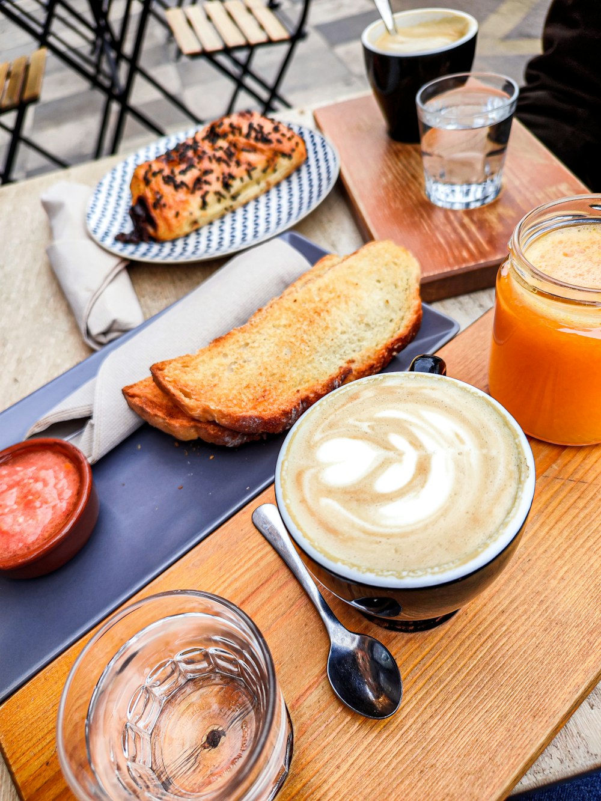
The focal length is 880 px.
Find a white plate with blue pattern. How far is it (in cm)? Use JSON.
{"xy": [223, 228], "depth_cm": 61.5}
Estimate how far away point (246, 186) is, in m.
0.636
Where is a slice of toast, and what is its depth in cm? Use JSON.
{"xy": [302, 344], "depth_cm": 48.2}
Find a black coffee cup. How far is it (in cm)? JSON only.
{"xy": [417, 589], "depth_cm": 30.3}
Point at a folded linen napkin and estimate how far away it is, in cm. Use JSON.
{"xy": [172, 342], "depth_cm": 50.1}
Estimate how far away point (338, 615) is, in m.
0.365
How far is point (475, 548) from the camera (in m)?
0.308
